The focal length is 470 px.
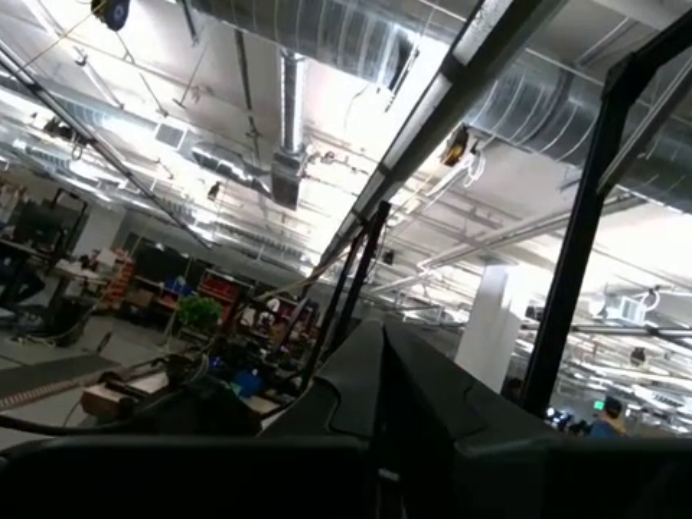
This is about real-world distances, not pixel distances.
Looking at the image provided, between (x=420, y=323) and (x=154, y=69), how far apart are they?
3825 mm

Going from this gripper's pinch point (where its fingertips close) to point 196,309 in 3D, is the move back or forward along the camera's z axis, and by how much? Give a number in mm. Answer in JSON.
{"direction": "forward", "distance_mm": 2348}

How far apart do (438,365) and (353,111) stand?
3.744 meters

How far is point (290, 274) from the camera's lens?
579.1 cm

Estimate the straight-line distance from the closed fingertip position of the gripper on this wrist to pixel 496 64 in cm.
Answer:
181.7

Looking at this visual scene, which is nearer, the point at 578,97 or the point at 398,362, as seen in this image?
the point at 398,362

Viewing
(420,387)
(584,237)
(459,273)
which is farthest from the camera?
(459,273)

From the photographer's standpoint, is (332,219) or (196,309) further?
(332,219)

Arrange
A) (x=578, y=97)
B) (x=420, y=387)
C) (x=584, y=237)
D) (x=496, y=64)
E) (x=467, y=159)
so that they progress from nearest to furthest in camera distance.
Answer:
(x=420, y=387) → (x=584, y=237) → (x=496, y=64) → (x=578, y=97) → (x=467, y=159)

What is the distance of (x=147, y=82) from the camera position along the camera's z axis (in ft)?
14.428

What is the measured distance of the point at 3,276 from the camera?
5.128 metres

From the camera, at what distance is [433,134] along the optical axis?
2.278 m

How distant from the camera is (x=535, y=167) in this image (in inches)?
137.83

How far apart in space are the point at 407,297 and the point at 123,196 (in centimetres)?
360.2

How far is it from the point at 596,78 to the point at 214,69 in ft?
9.356

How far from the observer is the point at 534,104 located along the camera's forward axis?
2.325 m

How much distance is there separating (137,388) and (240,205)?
159.12 inches

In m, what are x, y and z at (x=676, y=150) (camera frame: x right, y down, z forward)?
(1.665, -0.547, 2.326)

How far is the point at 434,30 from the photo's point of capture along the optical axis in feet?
6.987

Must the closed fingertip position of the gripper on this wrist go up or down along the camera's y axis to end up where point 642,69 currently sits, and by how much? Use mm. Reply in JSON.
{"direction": "up", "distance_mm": 335}

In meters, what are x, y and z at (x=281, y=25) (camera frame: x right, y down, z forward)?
(-0.327, -1.196, 2.381)

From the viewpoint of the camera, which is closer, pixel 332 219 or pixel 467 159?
pixel 467 159

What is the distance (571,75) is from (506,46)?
37.08 inches

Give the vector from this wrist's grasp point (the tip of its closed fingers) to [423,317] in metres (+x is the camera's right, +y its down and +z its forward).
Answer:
(0.916, 0.682, 5.492)

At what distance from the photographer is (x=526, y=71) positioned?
2.284m

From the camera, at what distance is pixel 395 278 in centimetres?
566.4

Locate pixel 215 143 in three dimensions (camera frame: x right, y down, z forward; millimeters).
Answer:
(-1435, -1276, 5140)
